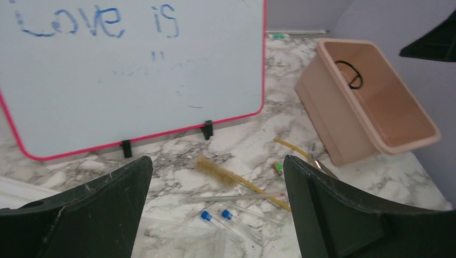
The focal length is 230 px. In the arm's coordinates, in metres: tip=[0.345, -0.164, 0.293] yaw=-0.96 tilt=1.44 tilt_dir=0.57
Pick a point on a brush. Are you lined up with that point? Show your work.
Brush: at (206, 166)
Going straight down, the gripper lands at: (168, 230)
Error right in the picture ≈ 0.051 m
Error up in the picture ≈ 0.108 m
Picture right, in the arm's axes = (cos(yaw), sin(yaw)) = (cos(-0.96), sin(-0.96)) = (0.574, -0.819)
Picture up, in the arm's axes = (-sin(yaw), cos(yaw)) = (0.819, 0.574)
Move = error right * picture right + error up * picture up = 0.051 * (0.574, -0.819) + 0.108 * (0.819, 0.574) = (0.118, 0.020) m
New position = tip + move = (0.345, -0.164) + (0.118, 0.020) = (0.463, -0.144) m
Length of the move = sqrt(0.118^2 + 0.020^2) = 0.120 m
Lined up (within 0.02 m)? 0.120 >= 0.02, so no
